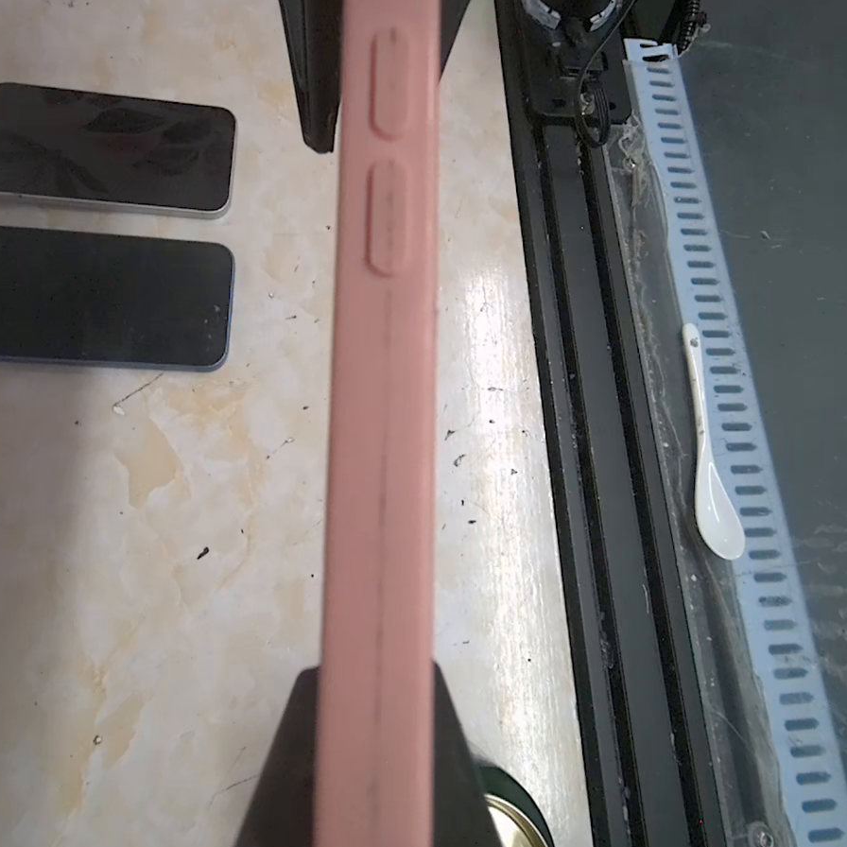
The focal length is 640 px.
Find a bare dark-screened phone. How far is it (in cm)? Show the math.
Location: (104, 145)
Opposite edges: (97, 202), (108, 94)
Size in pixels = sqrt((108 - 97)**2 + (202 - 94)**2) = 109 px
Actual size ~ 6.8 cm
Depth = focal length * actual size / size in pixels = 640 * 6.8 / 109 = 39.9 cm
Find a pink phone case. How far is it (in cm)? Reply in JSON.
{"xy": [381, 390], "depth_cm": 6.3}
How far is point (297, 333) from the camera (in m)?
0.363
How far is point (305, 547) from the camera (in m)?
0.326
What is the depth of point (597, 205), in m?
0.416
